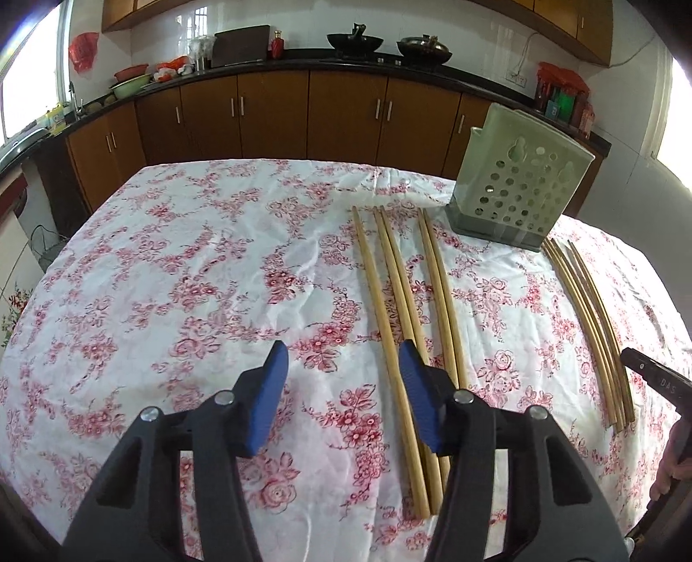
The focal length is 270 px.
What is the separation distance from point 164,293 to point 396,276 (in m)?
0.19

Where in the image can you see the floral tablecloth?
(174,281)

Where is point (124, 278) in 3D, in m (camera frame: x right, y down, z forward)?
(-0.201, -0.003, 0.182)

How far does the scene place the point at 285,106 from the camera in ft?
3.67

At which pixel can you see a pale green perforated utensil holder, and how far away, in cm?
(514, 190), 21.5 cm

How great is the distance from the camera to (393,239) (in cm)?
23.8

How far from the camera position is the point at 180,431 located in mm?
62

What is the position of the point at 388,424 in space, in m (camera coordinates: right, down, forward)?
(0.025, 0.081, 0.134)

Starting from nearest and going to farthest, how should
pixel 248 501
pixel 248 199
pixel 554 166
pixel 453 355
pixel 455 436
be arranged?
pixel 455 436 < pixel 248 501 < pixel 453 355 < pixel 554 166 < pixel 248 199

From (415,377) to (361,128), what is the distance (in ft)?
4.53

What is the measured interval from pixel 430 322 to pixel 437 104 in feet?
4.37

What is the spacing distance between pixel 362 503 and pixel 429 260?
19.4 centimetres

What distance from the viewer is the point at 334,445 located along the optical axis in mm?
124

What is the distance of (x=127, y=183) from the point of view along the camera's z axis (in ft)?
1.00

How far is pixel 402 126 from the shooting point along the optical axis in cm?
117.2

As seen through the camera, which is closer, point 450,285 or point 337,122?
point 450,285

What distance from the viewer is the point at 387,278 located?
211 mm

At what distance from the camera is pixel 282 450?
11.9 centimetres
